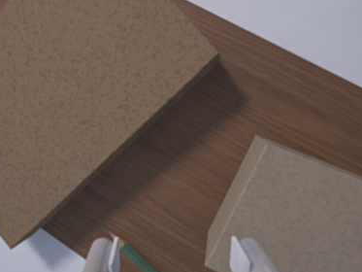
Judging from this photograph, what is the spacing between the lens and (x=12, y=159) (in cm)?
19.7

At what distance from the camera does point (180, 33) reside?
17.1cm

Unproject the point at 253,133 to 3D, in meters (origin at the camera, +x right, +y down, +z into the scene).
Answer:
(0.050, -0.001, 0.200)

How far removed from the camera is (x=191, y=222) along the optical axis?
0.697 feet

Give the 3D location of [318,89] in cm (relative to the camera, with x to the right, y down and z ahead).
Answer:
(8.9, -3.0, 19.1)

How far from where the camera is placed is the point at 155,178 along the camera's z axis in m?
0.213

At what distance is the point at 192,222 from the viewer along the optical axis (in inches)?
8.36

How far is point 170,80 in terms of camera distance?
174 mm

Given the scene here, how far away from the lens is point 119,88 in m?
0.179

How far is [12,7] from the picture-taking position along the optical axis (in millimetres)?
185

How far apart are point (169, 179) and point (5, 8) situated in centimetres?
17.7

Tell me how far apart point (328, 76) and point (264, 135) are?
0.054 metres

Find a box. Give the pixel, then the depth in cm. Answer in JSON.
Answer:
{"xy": [64, 80], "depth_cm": 18.4}

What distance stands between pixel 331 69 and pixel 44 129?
0.668 ft
